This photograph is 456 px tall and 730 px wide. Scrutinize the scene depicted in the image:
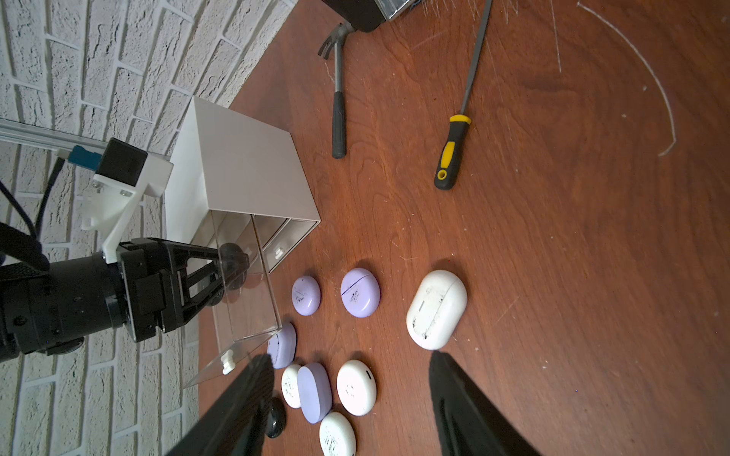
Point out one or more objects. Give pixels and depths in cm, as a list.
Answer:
- round black earphone case [235, 252]: 27.0 cm
- white oval earphone case [436, 309]: 21.0 cm
- small white cube-shaped cabinet [245, 170]: 32.1 cm

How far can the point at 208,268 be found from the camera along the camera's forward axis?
0.277m

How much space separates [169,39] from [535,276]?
2.274 feet

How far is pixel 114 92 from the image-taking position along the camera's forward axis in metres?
0.576

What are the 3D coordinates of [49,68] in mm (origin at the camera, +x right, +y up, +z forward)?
(-603, 287, 507)

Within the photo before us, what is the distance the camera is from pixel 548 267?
0.181m

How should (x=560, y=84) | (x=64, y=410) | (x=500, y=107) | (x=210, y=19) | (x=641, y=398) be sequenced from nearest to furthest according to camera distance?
(x=641, y=398), (x=560, y=84), (x=500, y=107), (x=210, y=19), (x=64, y=410)

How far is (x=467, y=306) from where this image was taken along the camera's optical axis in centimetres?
21.6

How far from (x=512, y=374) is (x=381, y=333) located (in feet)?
0.398

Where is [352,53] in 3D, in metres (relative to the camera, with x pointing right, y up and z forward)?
(0.000, 0.206, 0.333)

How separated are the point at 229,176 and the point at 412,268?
8.97 inches

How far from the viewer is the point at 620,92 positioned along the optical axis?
163mm

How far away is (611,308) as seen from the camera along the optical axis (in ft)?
0.521

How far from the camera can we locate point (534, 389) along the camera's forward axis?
0.182 m

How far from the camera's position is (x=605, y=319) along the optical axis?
0.160 meters

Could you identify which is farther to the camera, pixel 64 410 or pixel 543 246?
pixel 64 410

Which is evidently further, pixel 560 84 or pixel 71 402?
pixel 71 402

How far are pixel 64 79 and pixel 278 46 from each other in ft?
1.531
